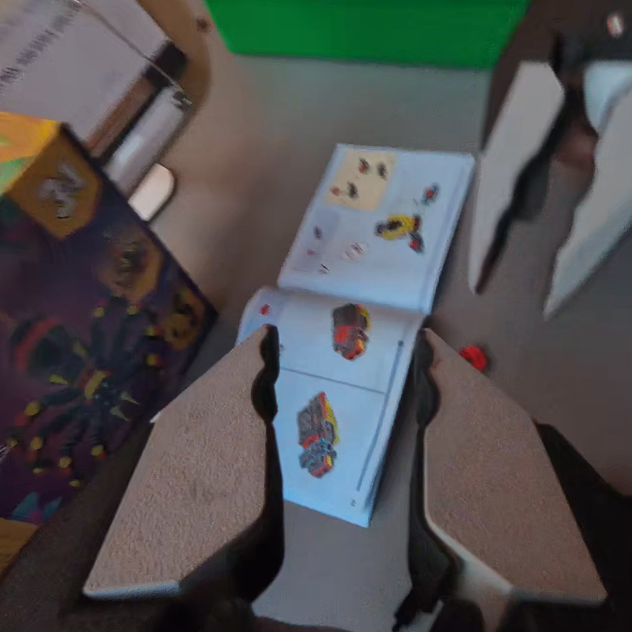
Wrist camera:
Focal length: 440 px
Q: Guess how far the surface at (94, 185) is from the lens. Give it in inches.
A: ~8.0 inches
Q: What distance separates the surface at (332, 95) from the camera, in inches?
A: ~15.7 inches
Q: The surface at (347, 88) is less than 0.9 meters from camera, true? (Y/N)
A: Y
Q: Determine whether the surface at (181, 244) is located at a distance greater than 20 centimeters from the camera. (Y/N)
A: Y
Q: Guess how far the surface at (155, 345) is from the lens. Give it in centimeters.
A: ~25.3 centimeters
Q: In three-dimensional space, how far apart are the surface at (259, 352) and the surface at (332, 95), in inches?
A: ~13.5 inches
